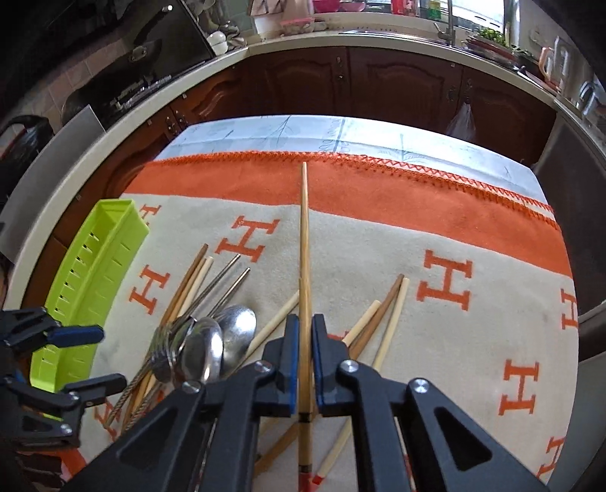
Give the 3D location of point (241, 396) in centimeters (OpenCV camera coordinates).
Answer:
(-1.9, 4.1, 6.1)

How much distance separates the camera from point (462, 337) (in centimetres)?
13.2

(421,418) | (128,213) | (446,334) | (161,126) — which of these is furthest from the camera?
(161,126)

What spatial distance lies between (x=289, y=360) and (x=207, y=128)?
1.453ft

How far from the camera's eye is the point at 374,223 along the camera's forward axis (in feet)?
0.63

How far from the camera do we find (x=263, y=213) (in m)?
0.21

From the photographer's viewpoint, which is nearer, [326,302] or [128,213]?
[326,302]

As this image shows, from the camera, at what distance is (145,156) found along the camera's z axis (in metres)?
0.41

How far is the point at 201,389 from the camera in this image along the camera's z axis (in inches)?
2.46

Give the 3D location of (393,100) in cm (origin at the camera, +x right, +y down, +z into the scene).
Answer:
(29.3, -52.7, 58.1)

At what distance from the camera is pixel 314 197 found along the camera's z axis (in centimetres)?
21.4

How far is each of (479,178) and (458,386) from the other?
0.23 m

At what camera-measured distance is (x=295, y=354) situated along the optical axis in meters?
0.09

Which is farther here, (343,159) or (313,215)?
(343,159)

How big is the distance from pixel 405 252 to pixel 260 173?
0.582 feet

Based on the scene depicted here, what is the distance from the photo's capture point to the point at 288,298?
6.64 inches

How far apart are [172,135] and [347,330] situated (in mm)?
609

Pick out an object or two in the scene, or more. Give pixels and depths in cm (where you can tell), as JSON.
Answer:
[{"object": "black stovetop", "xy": [151, 76]}, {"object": "pale curved countertop", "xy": [378, 39]}, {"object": "plastic bag", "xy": [461, 121], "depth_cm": 51.2}, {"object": "faucet", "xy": [449, 31]}]
